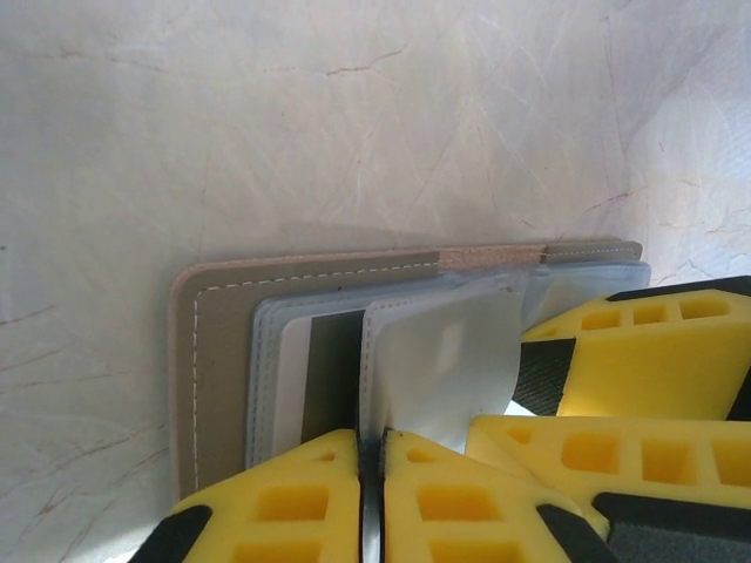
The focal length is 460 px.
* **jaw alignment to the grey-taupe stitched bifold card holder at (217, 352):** Left 2.6 cm and up 2.8 cm
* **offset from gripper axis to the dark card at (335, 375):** Left 0.7 cm and up 1.7 cm
